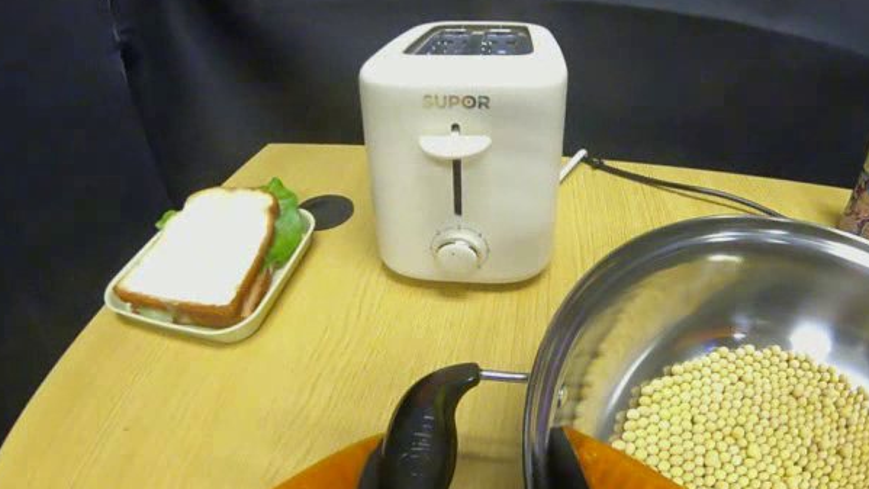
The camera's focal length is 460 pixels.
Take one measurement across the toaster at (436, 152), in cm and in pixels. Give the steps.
Physical span ≈ 11.1 cm
Edges: (366, 152), (562, 152)
Apparent span = 562 - 366 = 196 px
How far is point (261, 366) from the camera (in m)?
0.245
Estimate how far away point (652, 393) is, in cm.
21.3
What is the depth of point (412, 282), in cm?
31.6
